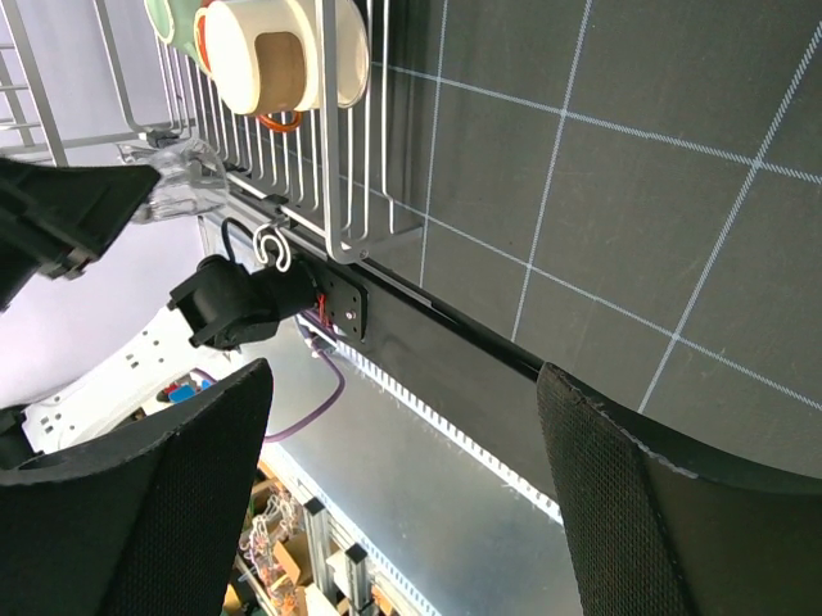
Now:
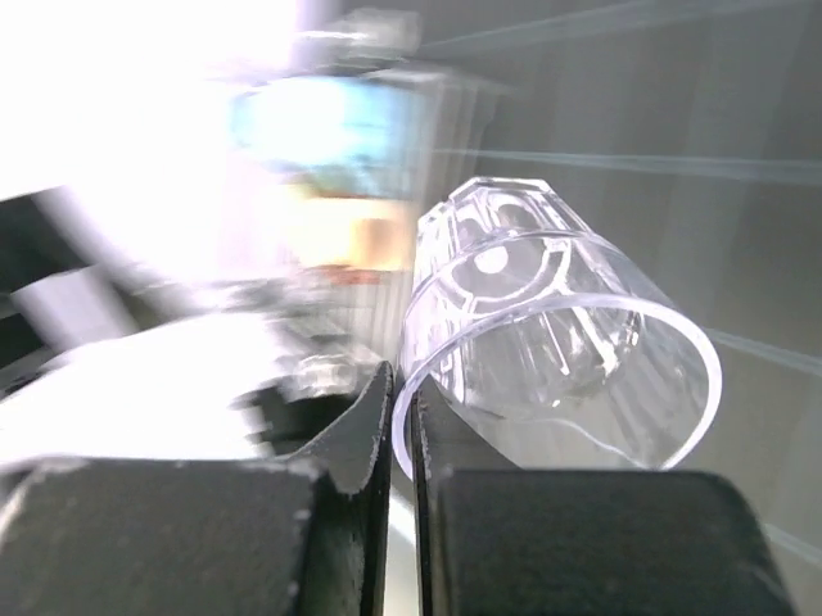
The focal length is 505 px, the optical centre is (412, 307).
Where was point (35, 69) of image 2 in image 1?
out of view
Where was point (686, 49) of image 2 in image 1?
out of view
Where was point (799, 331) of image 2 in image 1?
out of view
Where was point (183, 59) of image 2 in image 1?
out of view
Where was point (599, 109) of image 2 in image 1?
out of view
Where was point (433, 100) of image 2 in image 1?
out of view
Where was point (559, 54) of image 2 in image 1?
out of view
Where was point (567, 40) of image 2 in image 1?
out of view
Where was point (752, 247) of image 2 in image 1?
out of view
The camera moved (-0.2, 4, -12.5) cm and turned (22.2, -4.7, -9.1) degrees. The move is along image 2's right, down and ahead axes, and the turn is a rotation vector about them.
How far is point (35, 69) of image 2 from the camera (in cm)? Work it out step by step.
In image 1: out of view, so can't triangulate
Depth ≈ 63.6 cm
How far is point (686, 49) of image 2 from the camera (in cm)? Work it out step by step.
In image 1: out of view, so can't triangulate
Depth ≈ 35.2 cm
